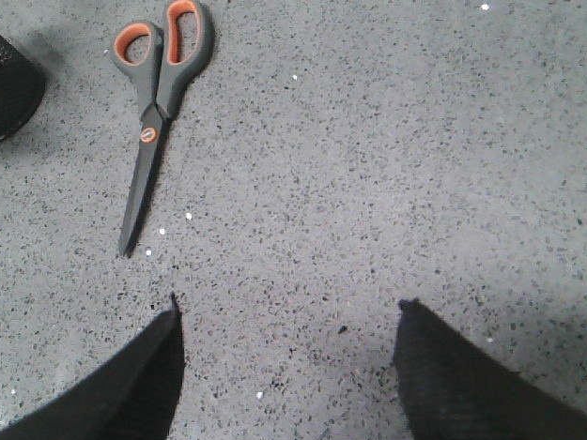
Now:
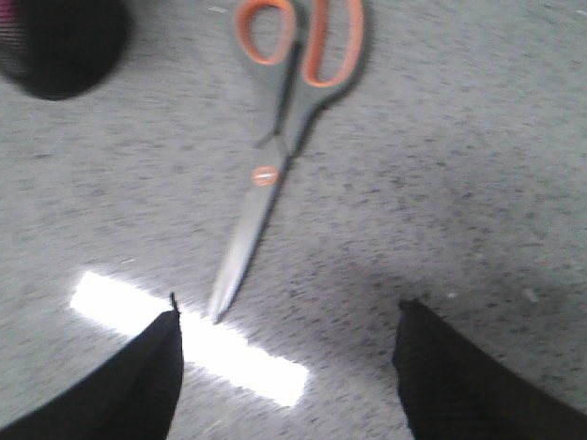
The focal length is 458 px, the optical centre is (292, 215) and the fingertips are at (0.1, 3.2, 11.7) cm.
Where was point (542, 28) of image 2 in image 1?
out of view
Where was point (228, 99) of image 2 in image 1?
[120, 101]
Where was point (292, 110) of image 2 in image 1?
[163, 85]
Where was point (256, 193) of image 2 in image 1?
[145, 149]
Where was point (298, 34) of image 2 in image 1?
[159, 41]
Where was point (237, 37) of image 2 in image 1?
[117, 55]
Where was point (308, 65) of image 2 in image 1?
[169, 54]
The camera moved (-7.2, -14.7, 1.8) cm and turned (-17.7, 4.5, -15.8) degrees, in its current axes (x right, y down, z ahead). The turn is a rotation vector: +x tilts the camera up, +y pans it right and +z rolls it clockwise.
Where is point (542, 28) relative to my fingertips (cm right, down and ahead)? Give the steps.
Same point in image 1: out of view, so can't triangulate
Depth ~ 25.4 cm
Right of the camera ~ 13.7 cm
Down from the camera ~ -10.2 cm
From the fingertips = (right, down, depth) - fingertips = (13.7, -10.2, 25.4) - (0.1, 3.2, 11.7) = (13.6, -13.4, 13.7) cm
Between the fingers? no
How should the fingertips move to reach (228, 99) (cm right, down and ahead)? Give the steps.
Same point in image 1: (120, 101)
Lens distortion: small
Corrected for the turn = (120, 101) rotated by (17.7, -4.5, 15.8) degrees = (113, -134)
Parallax in y = -134 - 99 = -233 px
Pixels from centre = -134 - 215 = -349 px
Depth = (focal length * move down - pixels from centre * move ahead) / parallax = (458 * (-14.7) - (-349) * 1.8) / (-233) = (-6732.6 - (-628.2)) / (-233) = -6104.4 / (-233) = 26.2 cm
Right of the camera = (x - centre x) * depth / focal length = (228 - 292) * 26.2 / 458 = -3.7 cm
Down from the camera = (y - centre y) * depth / focal length = (99 - 215) * 26.2 / 458 = -6.6 cm
From the fingertips = (right, down, depth) - fingertips = (-3.7, -6.6, 26.2) - (0.1, 3.2, 11.7) = (-3.8, -9.8, 14.5) cm
Between the fingers? no
